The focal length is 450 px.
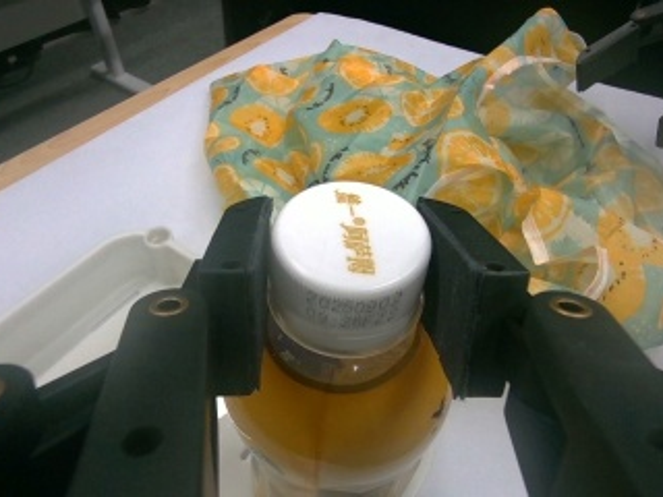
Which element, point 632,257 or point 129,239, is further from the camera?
point 129,239

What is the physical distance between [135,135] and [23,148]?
137.6 cm

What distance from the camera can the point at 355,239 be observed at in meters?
0.096

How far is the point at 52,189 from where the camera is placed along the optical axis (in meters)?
0.340

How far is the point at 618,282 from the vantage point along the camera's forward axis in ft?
0.644

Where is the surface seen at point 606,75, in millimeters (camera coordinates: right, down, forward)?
(171, -108, 286)

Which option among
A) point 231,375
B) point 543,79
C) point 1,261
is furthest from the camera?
point 543,79

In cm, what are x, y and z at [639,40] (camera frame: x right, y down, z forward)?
(18.5, -12.5, 27.7)

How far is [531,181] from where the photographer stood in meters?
0.336

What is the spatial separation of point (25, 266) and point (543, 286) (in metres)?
0.311

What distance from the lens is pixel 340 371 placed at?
98mm

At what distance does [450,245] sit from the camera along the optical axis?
91 millimetres

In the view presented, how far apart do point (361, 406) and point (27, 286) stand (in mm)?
267

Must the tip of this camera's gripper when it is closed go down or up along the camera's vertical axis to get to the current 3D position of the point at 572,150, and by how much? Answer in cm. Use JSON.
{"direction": "up", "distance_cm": 6.5}

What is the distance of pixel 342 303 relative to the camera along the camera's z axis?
0.087 metres

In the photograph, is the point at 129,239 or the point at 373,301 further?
the point at 129,239

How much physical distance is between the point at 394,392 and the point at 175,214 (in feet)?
0.859

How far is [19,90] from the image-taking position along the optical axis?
168.3cm

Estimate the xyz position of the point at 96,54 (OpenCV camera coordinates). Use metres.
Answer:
(-1.010, -0.832, 1.879)

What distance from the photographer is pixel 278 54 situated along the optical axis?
501 mm

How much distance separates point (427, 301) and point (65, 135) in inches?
17.21

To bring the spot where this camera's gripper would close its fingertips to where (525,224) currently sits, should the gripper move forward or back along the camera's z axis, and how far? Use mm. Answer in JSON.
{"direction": "forward", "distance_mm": 123}

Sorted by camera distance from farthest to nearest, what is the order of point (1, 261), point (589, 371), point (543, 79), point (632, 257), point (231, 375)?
point (543, 79), point (1, 261), point (632, 257), point (231, 375), point (589, 371)

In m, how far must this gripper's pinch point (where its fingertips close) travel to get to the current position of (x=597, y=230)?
0.173

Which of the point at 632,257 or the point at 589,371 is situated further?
the point at 632,257

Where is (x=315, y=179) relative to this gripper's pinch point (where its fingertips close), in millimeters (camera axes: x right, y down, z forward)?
(-10, -38, 170)

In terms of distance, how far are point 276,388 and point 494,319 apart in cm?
5.3
